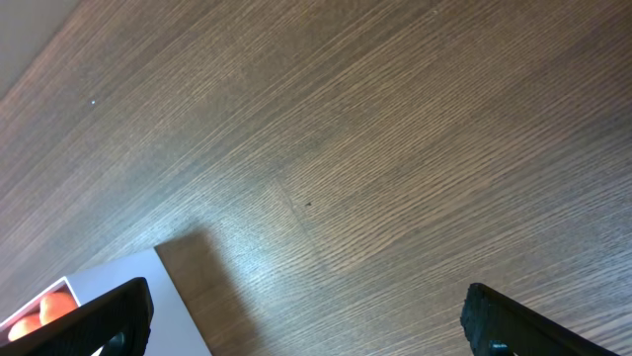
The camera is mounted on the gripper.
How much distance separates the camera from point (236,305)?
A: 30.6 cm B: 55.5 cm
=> A
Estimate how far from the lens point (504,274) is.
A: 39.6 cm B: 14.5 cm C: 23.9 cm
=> C
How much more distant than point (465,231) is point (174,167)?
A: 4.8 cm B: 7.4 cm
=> B
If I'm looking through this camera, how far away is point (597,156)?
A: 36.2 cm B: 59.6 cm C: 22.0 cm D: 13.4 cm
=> C
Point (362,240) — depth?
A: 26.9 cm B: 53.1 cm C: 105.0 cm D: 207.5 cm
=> A
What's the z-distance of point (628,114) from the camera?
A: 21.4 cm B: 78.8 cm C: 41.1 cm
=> A
